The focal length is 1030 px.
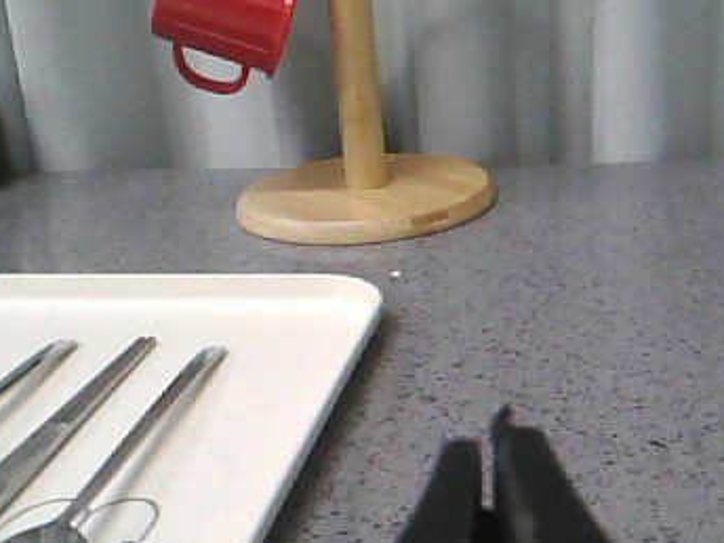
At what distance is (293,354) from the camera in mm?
423

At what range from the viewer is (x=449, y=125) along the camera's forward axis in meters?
0.68

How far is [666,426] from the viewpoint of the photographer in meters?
0.34

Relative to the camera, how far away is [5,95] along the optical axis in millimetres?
742

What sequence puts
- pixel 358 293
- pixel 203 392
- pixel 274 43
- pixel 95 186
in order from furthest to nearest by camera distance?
pixel 95 186
pixel 274 43
pixel 358 293
pixel 203 392

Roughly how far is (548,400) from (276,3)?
0.875 feet

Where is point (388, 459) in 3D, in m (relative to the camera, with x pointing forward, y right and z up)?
(0.343, 0.009, -0.062)

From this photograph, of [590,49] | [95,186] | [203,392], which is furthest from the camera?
[95,186]

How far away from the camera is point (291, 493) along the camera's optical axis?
1.085 ft

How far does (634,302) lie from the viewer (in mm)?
445

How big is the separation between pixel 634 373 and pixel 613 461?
6.3 centimetres

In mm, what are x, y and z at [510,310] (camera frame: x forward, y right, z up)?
(447, 64, -17)

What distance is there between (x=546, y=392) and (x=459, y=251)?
0.16 meters

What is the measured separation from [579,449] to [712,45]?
0.38m

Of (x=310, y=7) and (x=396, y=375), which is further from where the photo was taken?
(x=310, y=7)

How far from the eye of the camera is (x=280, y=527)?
315 millimetres

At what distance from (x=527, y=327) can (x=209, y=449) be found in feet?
0.47

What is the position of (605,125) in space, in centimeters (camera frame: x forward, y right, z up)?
(65.5, 15.7, 9.4)

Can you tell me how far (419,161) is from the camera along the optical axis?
64.9cm

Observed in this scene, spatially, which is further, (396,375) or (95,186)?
(95,186)

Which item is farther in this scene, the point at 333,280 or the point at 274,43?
the point at 274,43

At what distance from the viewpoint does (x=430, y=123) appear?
2.236 feet

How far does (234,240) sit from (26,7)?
26.1cm
